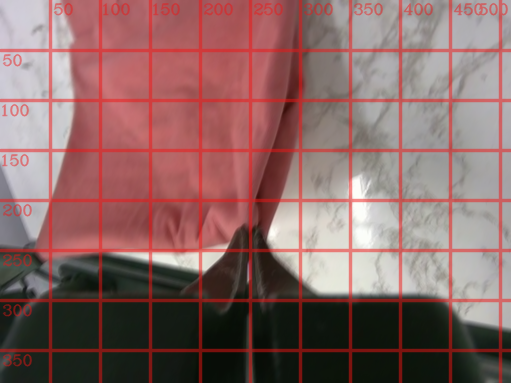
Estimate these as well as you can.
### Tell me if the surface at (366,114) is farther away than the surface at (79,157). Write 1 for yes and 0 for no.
0

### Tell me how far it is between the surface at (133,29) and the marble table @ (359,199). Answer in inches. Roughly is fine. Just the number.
9

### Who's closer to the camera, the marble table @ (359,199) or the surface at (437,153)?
surface at (437,153)

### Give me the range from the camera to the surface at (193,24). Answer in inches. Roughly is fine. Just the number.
9

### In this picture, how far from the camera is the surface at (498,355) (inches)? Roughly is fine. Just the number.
7

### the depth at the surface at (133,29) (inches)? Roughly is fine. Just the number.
10

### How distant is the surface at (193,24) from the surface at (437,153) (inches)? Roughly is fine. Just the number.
7

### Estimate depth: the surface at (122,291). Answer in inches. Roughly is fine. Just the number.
18

